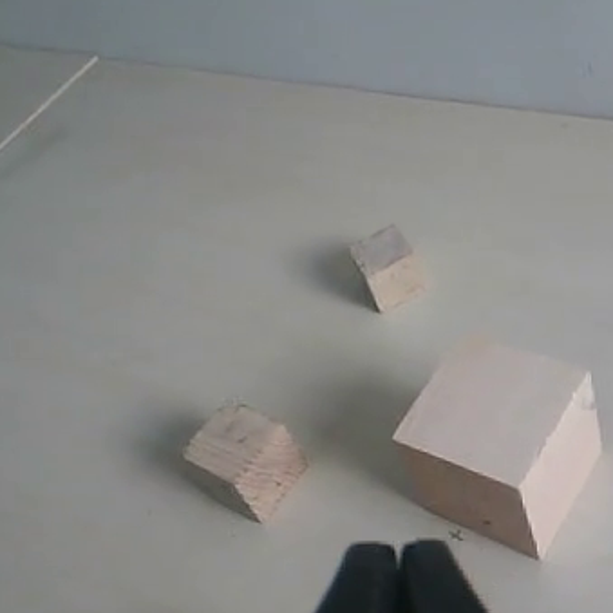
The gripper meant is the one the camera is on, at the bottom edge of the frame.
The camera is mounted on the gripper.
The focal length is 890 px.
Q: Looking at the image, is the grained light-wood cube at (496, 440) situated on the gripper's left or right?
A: Right.
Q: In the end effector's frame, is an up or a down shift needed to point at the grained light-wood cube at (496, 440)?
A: Down.
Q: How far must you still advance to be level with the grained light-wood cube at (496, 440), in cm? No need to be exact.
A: 32cm.
